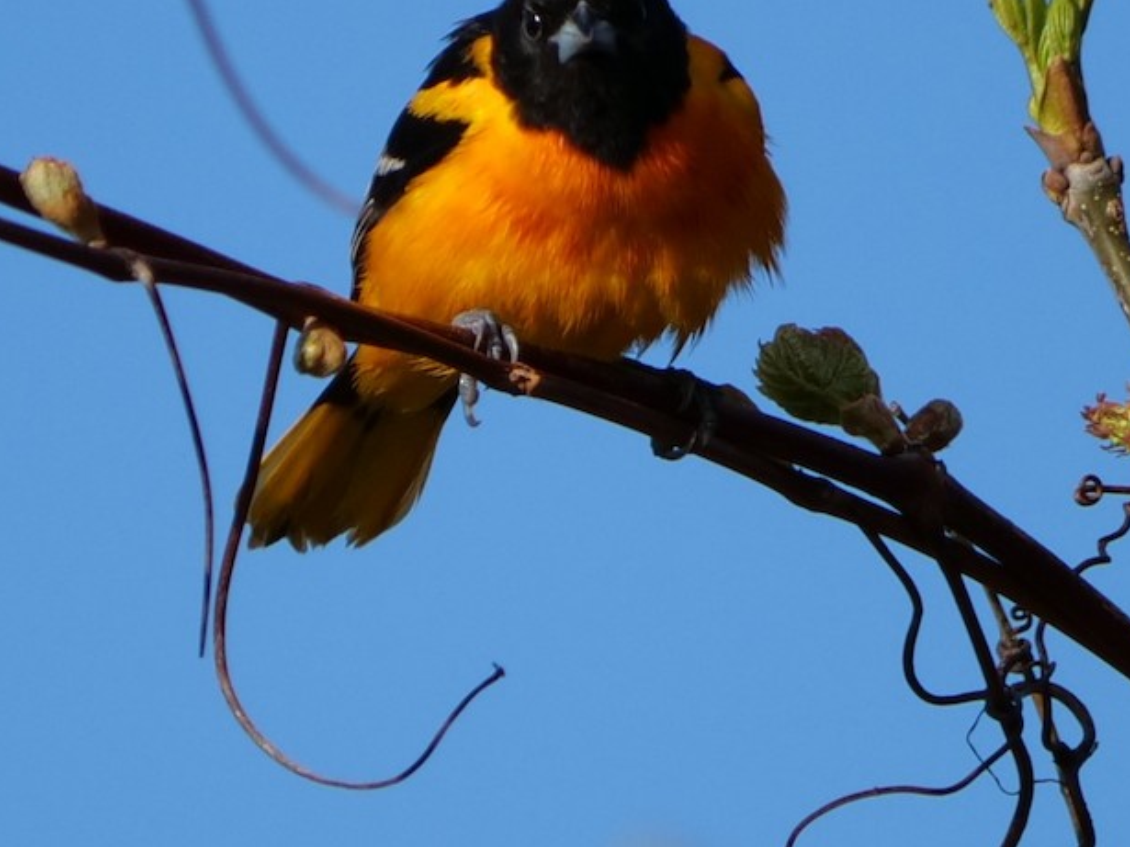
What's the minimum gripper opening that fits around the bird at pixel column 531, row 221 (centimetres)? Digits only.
6.1

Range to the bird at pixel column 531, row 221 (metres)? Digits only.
0.610

